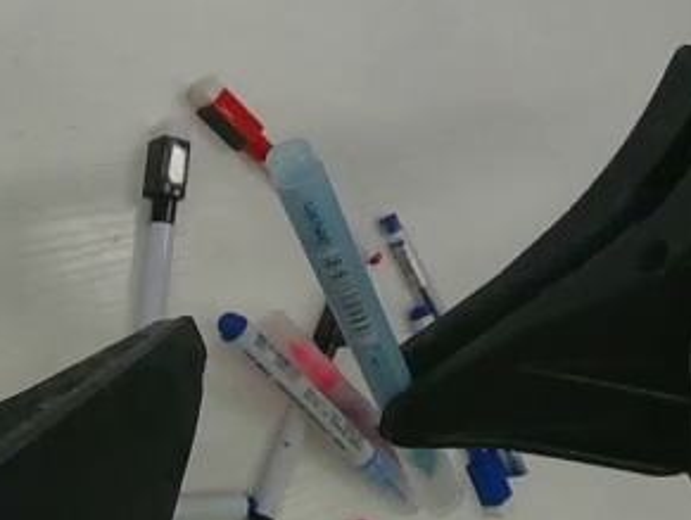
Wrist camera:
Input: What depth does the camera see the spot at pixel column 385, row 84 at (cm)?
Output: 45 centimeters.
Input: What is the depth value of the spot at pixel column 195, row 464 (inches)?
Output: 14 inches.
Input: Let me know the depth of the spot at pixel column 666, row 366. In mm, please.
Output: 221 millimeters.
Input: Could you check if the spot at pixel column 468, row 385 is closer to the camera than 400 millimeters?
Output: Yes.
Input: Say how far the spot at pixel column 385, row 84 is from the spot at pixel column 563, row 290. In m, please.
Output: 0.25 meters.
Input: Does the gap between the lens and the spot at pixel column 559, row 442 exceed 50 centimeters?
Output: No.
